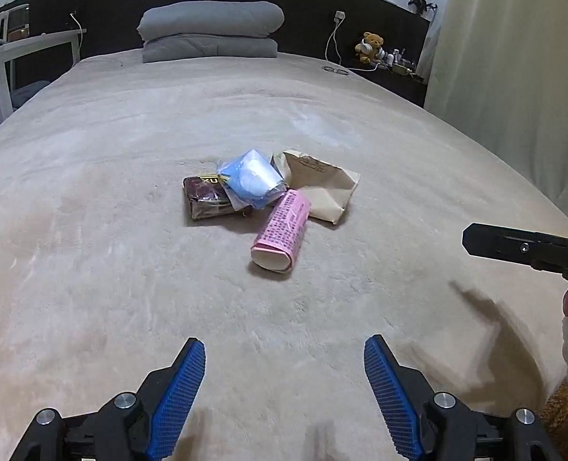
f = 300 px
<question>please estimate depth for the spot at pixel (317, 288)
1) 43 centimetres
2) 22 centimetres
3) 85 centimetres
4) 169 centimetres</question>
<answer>2</answer>
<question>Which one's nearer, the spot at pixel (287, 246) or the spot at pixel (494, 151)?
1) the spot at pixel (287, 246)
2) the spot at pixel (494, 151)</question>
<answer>1</answer>
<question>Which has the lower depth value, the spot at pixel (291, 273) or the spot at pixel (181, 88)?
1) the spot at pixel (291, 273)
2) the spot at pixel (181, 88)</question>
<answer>1</answer>
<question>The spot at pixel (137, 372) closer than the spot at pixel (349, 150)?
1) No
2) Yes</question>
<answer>2</answer>
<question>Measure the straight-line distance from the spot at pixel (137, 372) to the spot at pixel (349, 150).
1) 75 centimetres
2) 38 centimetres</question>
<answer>2</answer>
